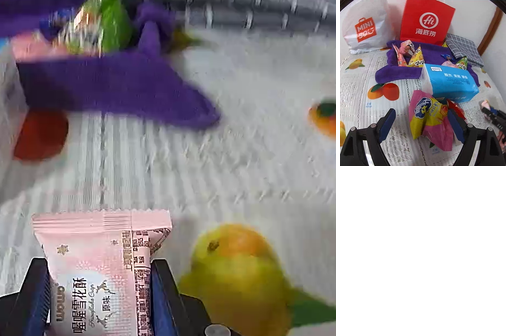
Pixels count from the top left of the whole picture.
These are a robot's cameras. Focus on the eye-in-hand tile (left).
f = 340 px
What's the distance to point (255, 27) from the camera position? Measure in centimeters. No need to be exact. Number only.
32
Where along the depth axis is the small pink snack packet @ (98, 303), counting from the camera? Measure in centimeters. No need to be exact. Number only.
10
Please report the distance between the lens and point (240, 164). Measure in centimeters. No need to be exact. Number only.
19
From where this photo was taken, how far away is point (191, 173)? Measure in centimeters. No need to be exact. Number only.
18
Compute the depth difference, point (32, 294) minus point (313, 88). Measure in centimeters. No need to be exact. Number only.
-17
